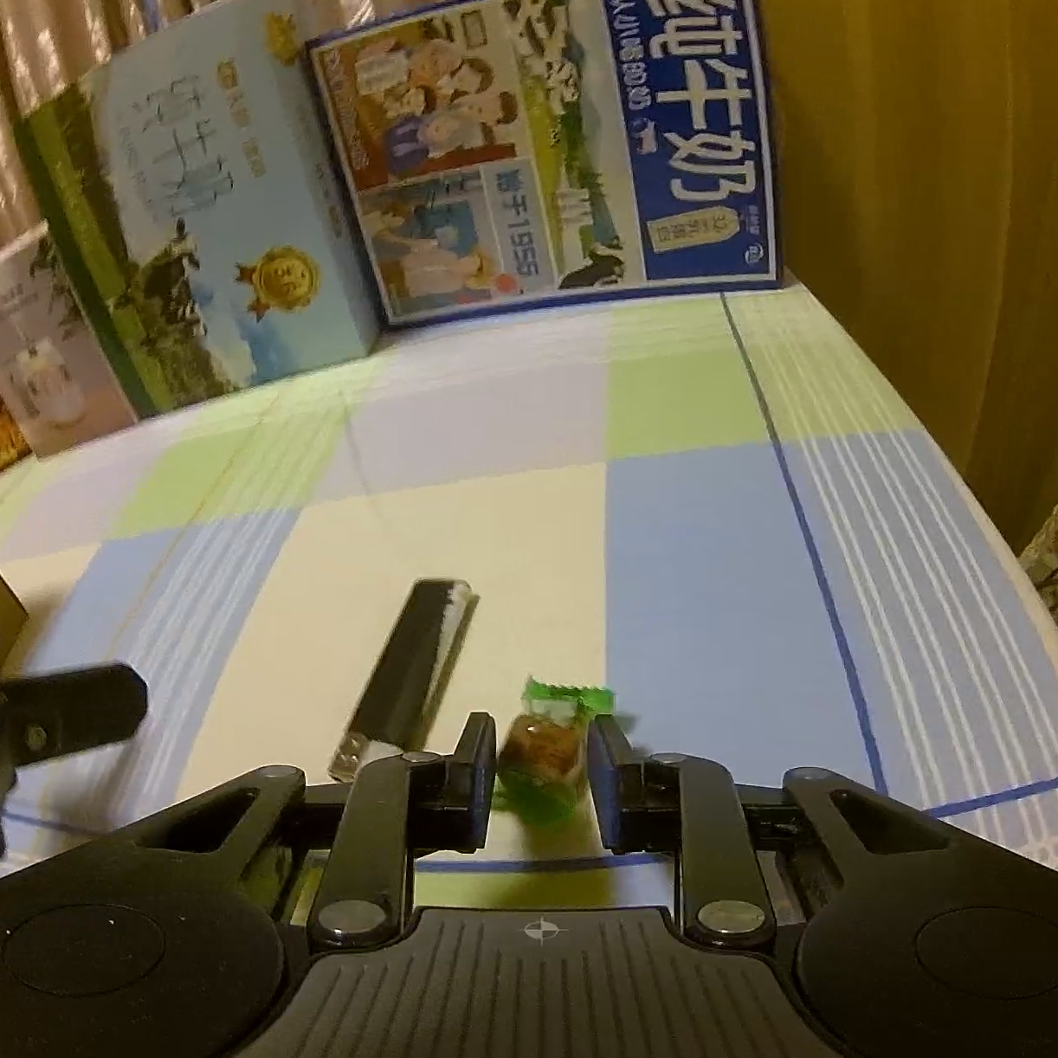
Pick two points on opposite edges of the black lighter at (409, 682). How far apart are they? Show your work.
Physical size ≈ 2.5 cm
Endpoints: (374, 667), (442, 697)
Apparent size = √((442 − 374)² + (697 − 667)²) = 74 px
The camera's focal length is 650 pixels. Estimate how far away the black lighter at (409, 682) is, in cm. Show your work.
Depth = focal length × physical size ÷ apparent size = 650 × 2.5 ÷ 74 = 22.0 cm
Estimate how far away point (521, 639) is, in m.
0.219
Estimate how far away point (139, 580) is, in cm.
28.9
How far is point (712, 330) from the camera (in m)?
0.358
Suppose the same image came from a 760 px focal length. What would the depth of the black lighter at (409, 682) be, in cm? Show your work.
Depth = focal length × physical size ÷ apparent size = 760 × 2.5 ÷ 74 = 25.7 cm
